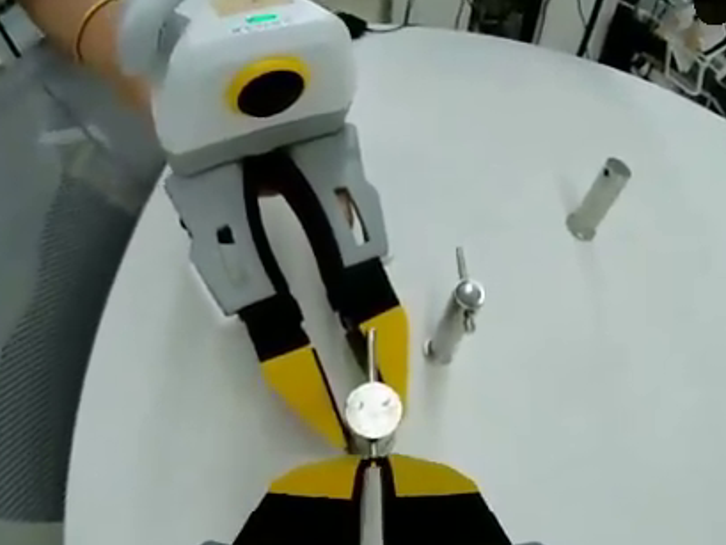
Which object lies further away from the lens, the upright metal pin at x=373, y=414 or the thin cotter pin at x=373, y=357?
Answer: the thin cotter pin
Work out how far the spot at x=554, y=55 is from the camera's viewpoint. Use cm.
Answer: I'd say 43.3 centimeters.
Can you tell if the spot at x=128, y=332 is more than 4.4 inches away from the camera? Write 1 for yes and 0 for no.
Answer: 1
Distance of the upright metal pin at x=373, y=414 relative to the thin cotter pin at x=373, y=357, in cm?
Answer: It's about 3.2 centimeters.
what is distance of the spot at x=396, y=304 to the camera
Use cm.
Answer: 15.2 centimeters or so.
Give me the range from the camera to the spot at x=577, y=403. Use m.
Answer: Its depth is about 0.179 meters.
